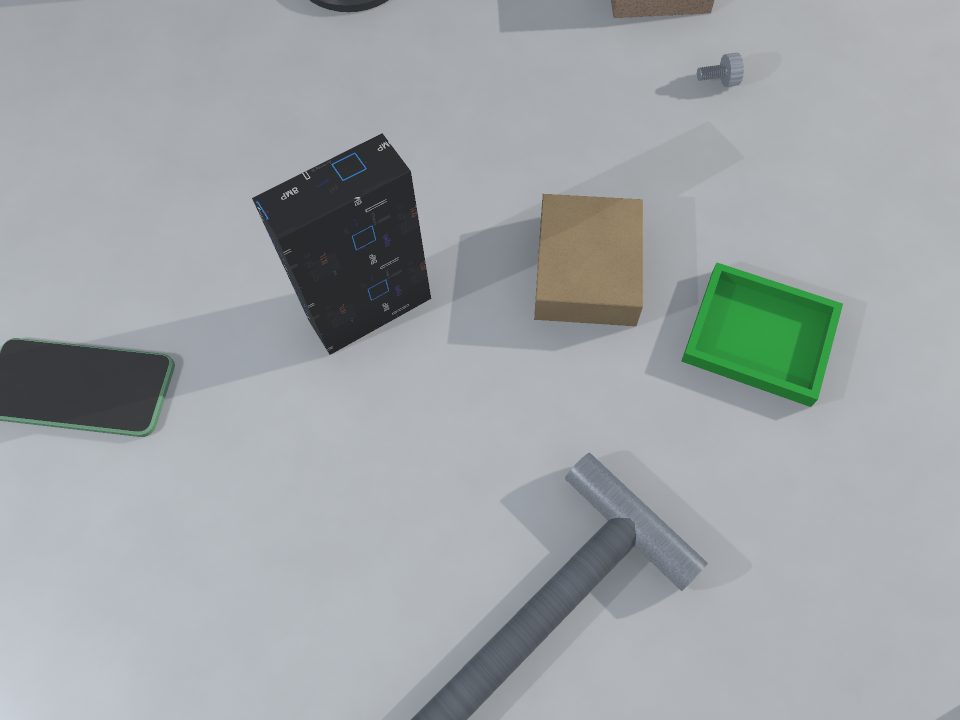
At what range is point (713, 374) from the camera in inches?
24.67

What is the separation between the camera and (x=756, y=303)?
2.129 feet

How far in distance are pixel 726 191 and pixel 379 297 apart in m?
0.321

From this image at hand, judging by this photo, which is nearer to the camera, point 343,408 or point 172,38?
point 343,408

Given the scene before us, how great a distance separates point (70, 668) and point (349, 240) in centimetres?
34.8

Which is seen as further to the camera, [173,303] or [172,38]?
[172,38]

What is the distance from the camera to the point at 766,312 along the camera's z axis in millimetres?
645

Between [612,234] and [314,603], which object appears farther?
[612,234]

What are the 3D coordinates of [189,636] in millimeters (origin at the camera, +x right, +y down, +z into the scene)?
(-200, 191, 553)

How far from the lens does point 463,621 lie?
0.553m

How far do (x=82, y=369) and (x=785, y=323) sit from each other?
1.834 feet

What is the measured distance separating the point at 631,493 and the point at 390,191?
26.6cm

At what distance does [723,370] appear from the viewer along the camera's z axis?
61.8cm

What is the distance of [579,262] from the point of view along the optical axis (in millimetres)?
634

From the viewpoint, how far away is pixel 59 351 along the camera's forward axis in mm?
640

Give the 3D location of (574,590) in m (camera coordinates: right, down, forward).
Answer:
(0.063, 0.154, 0.536)

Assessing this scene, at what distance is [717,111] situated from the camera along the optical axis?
738 millimetres
